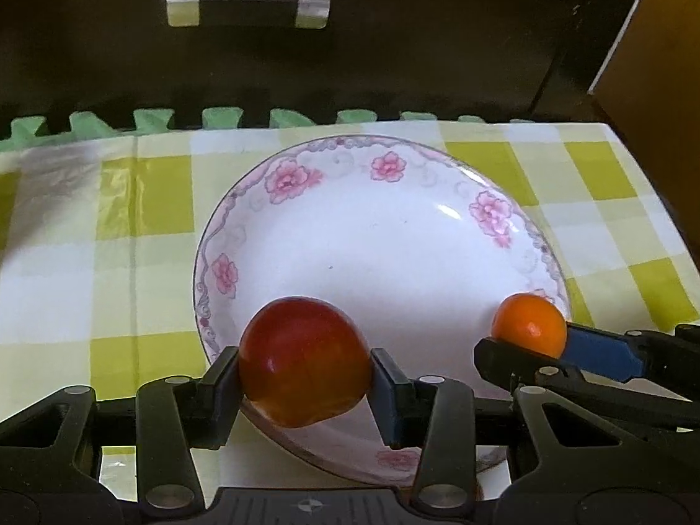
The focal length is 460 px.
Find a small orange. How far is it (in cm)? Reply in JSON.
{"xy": [529, 321], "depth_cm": 17.4}
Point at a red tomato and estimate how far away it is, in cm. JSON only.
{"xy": [305, 369], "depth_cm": 12.7}
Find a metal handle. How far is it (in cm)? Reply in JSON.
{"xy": [216, 2], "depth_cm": 22.2}
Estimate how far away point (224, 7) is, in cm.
22.6
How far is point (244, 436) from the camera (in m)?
0.190
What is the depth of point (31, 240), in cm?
22.5
